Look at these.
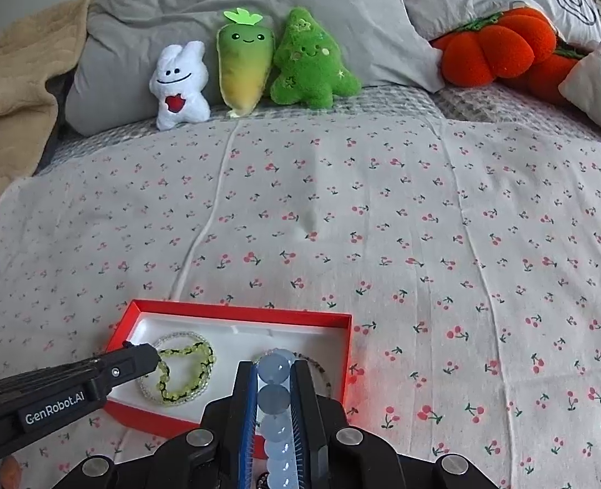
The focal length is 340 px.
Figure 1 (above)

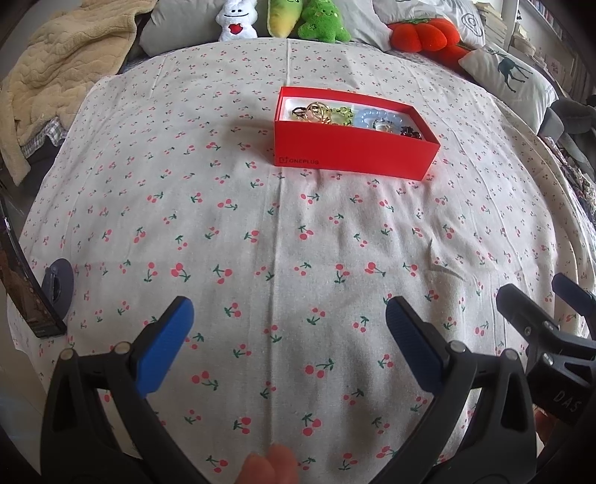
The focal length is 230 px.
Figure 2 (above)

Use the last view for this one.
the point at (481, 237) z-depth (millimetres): 193
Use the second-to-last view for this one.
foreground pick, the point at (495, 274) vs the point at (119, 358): point at (119, 358)
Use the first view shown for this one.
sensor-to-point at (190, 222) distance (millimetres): 403
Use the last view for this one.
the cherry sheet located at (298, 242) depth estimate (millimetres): 187
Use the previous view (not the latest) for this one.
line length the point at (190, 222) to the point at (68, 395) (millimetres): 319
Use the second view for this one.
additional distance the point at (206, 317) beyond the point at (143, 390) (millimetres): 98
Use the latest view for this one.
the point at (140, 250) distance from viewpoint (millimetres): 177
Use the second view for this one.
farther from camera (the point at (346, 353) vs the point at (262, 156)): point at (262, 156)
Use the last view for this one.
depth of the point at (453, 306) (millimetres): 144
